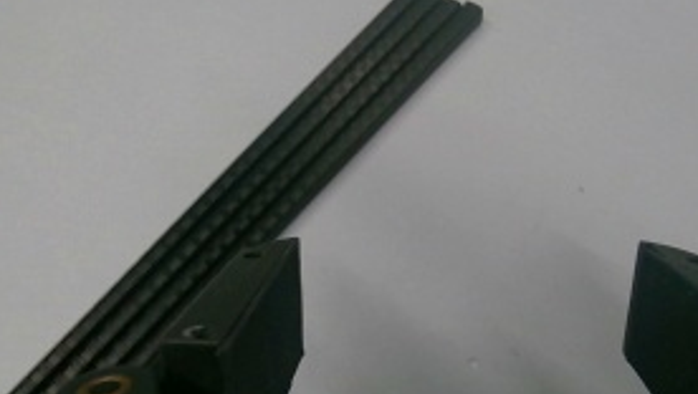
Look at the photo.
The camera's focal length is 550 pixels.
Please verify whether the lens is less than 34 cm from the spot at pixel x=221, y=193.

Yes.

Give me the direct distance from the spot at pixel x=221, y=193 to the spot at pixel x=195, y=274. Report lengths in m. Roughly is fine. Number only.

0.02

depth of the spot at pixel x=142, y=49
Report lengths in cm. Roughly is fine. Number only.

18

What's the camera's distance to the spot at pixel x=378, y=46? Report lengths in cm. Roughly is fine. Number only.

16

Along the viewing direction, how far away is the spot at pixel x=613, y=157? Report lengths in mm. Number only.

141

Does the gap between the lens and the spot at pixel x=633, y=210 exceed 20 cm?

No.

